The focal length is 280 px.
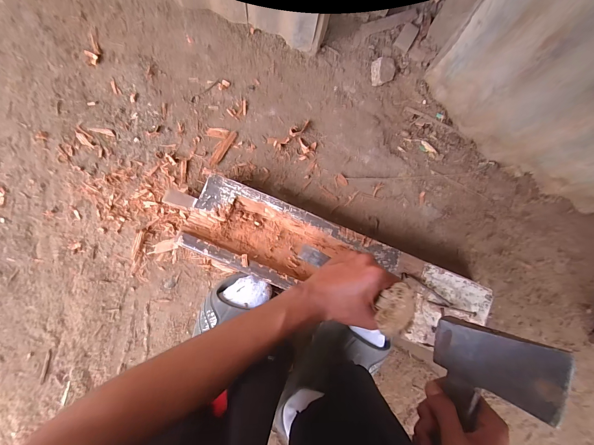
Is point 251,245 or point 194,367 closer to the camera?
point 194,367

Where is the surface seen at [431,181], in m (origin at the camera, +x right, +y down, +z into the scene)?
(0.271, -0.082, 0.569)

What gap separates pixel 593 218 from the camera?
1.863 ft

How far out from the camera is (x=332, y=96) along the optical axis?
1.847ft

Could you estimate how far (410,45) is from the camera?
577mm

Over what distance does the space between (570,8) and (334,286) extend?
42.7 cm

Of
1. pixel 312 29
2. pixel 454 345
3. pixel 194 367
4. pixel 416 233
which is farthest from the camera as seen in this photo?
pixel 416 233

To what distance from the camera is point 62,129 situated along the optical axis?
20.42 inches

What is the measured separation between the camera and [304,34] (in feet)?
1.64

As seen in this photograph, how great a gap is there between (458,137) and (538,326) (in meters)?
0.41

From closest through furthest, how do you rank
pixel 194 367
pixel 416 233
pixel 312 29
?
1. pixel 194 367
2. pixel 312 29
3. pixel 416 233

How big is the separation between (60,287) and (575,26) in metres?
0.84

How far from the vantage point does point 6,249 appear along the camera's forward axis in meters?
0.50

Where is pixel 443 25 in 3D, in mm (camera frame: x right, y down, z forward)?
(288, -386, 554)

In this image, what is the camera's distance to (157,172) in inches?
20.73

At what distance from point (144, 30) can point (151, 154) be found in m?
0.24

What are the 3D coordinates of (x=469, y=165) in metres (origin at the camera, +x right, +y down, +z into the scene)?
(0.358, -0.118, 0.588)

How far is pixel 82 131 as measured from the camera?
52.0cm

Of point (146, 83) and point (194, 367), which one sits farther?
point (146, 83)

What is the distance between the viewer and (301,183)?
0.54 metres

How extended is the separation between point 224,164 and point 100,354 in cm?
40.2

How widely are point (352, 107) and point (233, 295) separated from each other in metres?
0.43
